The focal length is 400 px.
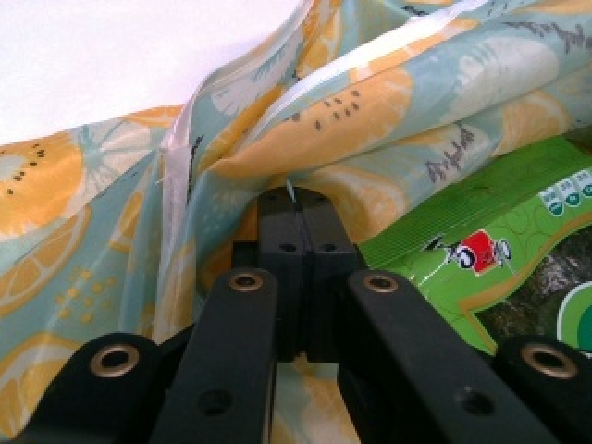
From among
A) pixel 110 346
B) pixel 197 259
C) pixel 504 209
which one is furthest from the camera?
pixel 504 209

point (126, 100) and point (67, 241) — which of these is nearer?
point (67, 241)

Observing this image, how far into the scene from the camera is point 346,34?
0.468 ft

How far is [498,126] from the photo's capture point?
0.414 ft

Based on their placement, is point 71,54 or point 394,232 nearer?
point 394,232

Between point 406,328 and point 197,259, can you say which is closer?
point 406,328

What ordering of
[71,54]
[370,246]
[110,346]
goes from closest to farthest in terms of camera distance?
1. [110,346]
2. [370,246]
3. [71,54]

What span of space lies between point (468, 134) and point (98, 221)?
0.343ft

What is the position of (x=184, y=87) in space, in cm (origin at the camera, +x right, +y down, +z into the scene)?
(-4.6, -5.5, 16.3)

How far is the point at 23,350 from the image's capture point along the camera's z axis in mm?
90

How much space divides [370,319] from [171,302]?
4.5 centimetres

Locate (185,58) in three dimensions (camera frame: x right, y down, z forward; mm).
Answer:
(-48, -72, 172)

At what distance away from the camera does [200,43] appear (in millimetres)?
178

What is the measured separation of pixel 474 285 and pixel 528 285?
20mm

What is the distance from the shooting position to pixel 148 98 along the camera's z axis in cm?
15.6

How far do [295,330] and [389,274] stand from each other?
0.021 metres

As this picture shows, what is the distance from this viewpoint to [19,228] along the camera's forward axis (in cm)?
11.4

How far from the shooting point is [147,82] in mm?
160

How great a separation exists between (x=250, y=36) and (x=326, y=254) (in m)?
0.145

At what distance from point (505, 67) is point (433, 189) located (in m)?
0.036

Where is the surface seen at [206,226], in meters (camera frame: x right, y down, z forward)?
(-0.021, 0.001, 0.092)

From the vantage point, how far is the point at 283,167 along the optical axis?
0.317 feet

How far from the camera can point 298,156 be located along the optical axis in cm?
9.5
